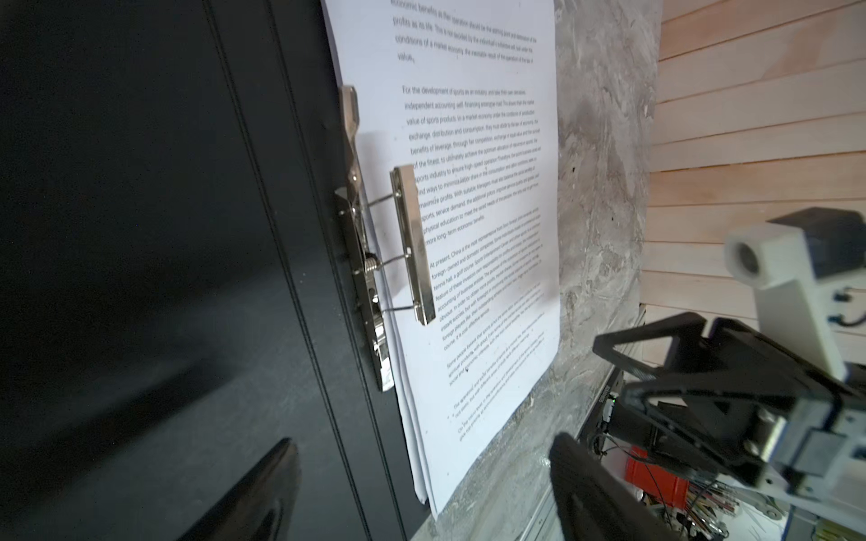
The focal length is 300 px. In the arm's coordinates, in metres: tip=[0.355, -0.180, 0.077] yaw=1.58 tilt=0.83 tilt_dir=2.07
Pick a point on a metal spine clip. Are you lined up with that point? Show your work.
Metal spine clip: at (365, 260)
Where the gripper would land if it went straight down: (324, 386)
Offset right in the picture ≈ 0.017 m
Offset up in the picture ≈ 0.053 m
Picture right, in the arm's axes = (cos(yaw), sin(yaw)) = (cos(1.58), sin(1.58)) = (-0.009, 1.000)
Picture up, in the arm's axes = (-sin(yaw), cos(yaw)) = (-1.000, -0.009)
Move = offset right × picture right + offset up × picture up = 0.017 × (-0.009, 1.000) + 0.053 × (-1.000, -0.009) = (-0.053, 0.017) m
Goal = tip + move = (0.355, -0.180) + (-0.053, 0.017) = (0.302, -0.163) m
Distance to move = √((-0.053)² + 0.017²) = 0.056 m
Lined up (within 0.02 m)? 0.056 ≥ 0.02, so no
